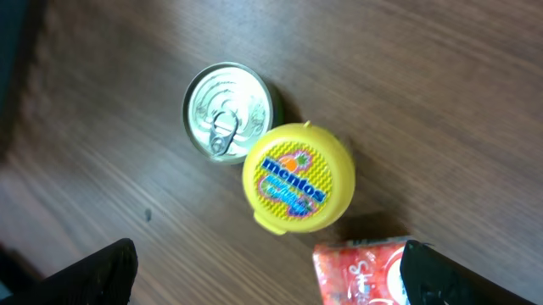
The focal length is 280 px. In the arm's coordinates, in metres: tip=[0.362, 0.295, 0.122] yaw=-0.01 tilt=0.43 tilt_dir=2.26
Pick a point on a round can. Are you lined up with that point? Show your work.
Round can: pixel (231, 111)
Going straight down, the gripper lands at: (292, 215)
Error right in the picture ≈ -0.061 m
Error up in the picture ≈ 0.052 m
Picture right, in the arm's axes = (cos(yaw), sin(yaw)) = (cos(-0.01), sin(-0.01)) = (1.000, -0.010)
Picture up, in the arm's axes = (-sin(yaw), cos(yaw)) = (0.010, 1.000)
Move = error right · picture right + error up · picture up = -0.061 · (1.000, -0.010) + 0.052 · (0.010, 1.000) = (-0.060, 0.053) m
Target = tip + move = (0.362, 0.295) + (-0.060, 0.053) = (0.302, 0.348) m
Length of the move = √((-0.060)² + 0.053²) = 0.080 m
Lined up (within 0.02 m)? 0.080 ≥ 0.02, so no
